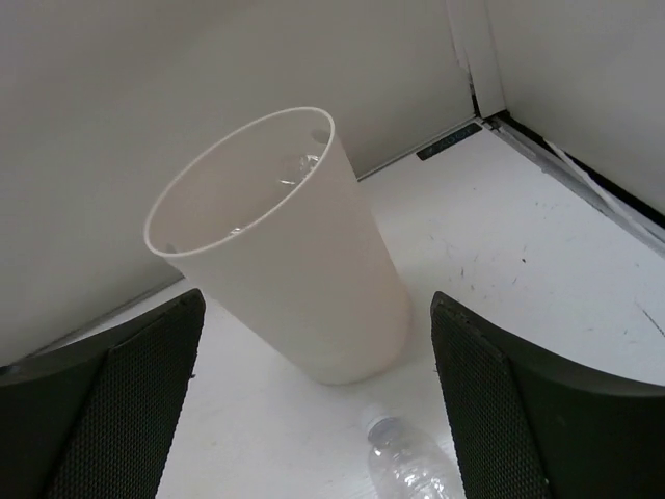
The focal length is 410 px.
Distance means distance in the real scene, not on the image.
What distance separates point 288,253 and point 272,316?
0.249 ft

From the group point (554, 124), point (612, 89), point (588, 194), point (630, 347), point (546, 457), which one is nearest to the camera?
point (546, 457)

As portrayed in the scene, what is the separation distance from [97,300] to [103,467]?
2.816 ft

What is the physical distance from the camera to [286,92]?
0.646 metres

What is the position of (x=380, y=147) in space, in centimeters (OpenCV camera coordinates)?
(8.7, -19.7, 73.6)

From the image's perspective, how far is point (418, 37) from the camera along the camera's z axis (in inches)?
24.85

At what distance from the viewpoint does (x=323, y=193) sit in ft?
1.006

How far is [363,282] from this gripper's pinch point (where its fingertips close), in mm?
229

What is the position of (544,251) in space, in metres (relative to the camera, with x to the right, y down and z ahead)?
(0.234, -0.005, 0.446)

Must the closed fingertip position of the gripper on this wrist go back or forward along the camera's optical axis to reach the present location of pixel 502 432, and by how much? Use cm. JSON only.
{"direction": "back", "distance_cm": 6.4}

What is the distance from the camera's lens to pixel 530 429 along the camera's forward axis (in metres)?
0.073

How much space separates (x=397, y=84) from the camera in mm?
672

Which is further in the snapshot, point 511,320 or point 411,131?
point 411,131

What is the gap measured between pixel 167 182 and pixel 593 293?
2.098 feet

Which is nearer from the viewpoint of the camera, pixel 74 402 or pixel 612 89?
pixel 74 402

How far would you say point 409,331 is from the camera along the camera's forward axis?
0.455m

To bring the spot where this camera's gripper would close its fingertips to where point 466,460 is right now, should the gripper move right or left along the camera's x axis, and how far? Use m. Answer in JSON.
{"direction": "right", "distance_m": 0.042}

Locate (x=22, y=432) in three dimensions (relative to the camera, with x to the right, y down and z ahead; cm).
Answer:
(-4.9, 2.8, 6.3)

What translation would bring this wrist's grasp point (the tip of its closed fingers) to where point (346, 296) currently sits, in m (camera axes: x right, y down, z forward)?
(0.019, 0.020, 0.218)

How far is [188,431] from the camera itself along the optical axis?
498 millimetres

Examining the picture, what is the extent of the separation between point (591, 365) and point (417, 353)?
159 mm

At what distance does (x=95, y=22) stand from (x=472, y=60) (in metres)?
0.561

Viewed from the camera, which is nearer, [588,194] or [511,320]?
[511,320]

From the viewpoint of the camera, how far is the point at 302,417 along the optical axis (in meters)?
0.443

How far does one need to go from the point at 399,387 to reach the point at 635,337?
8.49 inches

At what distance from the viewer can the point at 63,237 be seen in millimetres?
725

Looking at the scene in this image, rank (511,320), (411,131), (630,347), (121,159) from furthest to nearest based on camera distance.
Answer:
(411,131), (121,159), (511,320), (630,347)
